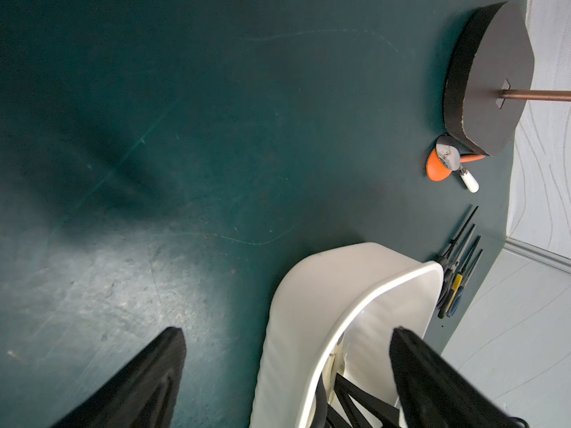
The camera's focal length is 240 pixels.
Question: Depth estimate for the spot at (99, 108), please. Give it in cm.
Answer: 9.3 cm

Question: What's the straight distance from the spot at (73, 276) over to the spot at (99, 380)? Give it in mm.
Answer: 61 mm

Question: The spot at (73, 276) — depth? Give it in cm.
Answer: 10.8 cm

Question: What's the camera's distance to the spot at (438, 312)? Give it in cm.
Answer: 48.5 cm

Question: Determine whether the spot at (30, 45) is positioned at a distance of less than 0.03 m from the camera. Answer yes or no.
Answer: no

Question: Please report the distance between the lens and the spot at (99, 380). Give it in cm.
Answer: 13.1 cm

